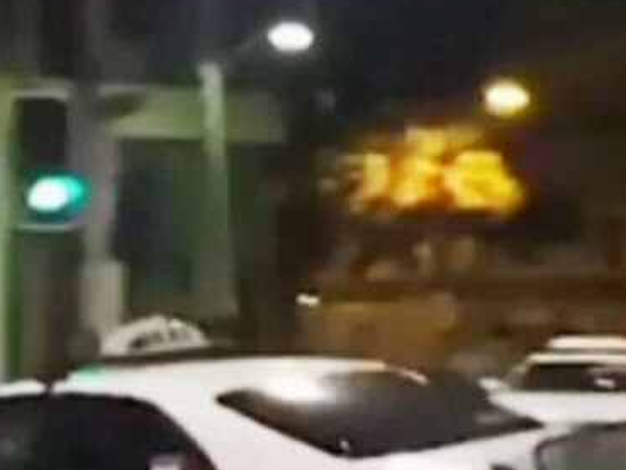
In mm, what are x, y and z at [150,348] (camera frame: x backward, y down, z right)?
(-16185, 550, -787)

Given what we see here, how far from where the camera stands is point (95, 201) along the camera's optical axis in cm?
2478

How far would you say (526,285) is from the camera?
50.3 metres

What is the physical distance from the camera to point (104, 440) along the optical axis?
1360 centimetres

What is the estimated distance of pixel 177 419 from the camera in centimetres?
1336

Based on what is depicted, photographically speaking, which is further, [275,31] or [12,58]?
[12,58]

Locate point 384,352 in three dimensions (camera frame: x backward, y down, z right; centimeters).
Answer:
(-4546, 159, 97)

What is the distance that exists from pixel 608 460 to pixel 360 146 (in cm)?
3926

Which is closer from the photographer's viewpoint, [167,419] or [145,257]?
[167,419]

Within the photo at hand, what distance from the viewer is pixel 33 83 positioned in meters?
46.2

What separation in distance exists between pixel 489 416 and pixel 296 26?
21171 millimetres

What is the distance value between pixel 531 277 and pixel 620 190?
198 inches

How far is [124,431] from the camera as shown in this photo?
13542mm

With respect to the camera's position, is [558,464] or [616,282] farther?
[616,282]

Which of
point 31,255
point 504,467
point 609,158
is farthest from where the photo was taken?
point 609,158

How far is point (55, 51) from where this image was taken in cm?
4741

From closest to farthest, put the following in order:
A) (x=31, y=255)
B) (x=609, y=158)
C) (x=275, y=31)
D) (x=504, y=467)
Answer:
(x=504, y=467)
(x=275, y=31)
(x=31, y=255)
(x=609, y=158)

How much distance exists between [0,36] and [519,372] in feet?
61.6

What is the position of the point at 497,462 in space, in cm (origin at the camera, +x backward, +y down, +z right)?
(-1274, 87, 71)

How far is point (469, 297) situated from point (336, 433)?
121 feet

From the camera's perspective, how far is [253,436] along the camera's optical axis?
519 inches

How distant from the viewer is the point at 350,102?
5368cm

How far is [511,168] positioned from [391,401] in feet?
133
